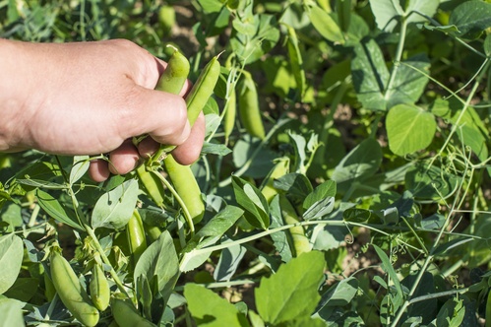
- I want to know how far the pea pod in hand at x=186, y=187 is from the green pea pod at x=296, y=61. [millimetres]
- 191mm
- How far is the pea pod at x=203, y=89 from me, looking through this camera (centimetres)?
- 72.1cm
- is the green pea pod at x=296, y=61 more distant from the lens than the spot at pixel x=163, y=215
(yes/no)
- yes
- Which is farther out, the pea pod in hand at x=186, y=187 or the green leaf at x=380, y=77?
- the green leaf
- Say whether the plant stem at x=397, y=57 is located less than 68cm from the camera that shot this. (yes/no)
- no
